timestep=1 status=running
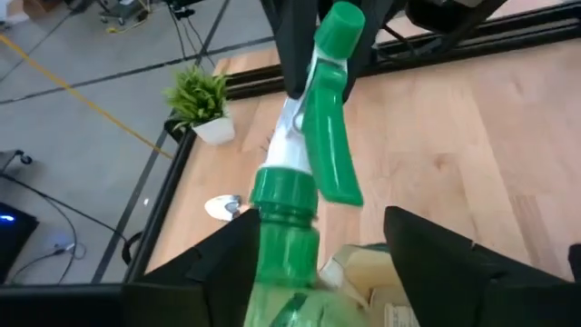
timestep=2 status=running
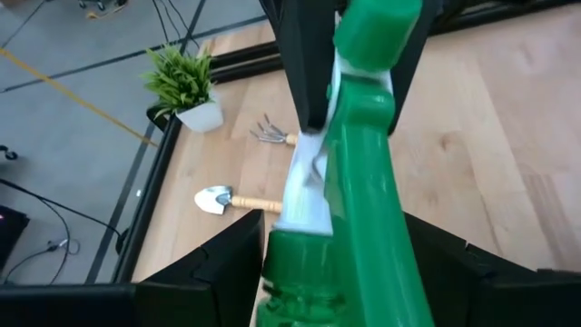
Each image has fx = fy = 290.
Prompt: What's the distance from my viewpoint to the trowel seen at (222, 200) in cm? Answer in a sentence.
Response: From the lens, the trowel seen at (222, 200) is about 45.4 cm away.

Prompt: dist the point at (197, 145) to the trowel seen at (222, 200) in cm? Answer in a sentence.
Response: distance from the point at (197, 145) to the trowel seen at (222, 200) is roughly 14.8 cm

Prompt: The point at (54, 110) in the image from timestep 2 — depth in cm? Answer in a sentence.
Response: The distance from the camera to the point at (54, 110) in the image from timestep 2 comes out to 274.1 cm.

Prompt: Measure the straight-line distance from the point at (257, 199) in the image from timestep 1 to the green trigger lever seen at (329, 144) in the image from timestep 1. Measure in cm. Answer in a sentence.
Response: The distance separating the point at (257, 199) in the image from timestep 1 and the green trigger lever seen at (329, 144) in the image from timestep 1 is roughly 4.5 cm.

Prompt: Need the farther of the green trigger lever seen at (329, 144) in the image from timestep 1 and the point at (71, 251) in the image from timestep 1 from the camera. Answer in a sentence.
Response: Between the green trigger lever seen at (329, 144) in the image from timestep 1 and the point at (71, 251) in the image from timestep 1, the greater distance from the camera belongs to the point at (71, 251) in the image from timestep 1.

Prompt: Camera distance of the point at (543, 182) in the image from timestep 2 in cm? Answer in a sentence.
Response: From the lens, the point at (543, 182) in the image from timestep 2 is about 33.1 cm away.

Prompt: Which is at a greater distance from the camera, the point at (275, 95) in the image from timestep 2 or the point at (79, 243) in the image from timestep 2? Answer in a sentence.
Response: Between the point at (79, 243) in the image from timestep 2 and the point at (275, 95) in the image from timestep 2, the one that lies farther from the camera is the point at (79, 243) in the image from timestep 2.

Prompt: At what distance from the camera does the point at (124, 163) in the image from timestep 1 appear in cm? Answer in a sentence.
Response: Looking through the camera, the point at (124, 163) in the image from timestep 1 is about 214.7 cm away.

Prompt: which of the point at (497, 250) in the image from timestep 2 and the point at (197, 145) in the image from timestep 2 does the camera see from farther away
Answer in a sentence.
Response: Comparing the point at (197, 145) in the image from timestep 2 and the point at (497, 250) in the image from timestep 2, the more distant object is the point at (197, 145) in the image from timestep 2.

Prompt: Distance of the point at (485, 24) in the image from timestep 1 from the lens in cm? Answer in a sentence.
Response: The image puts the point at (485, 24) in the image from timestep 1 at a depth of 53.5 cm.

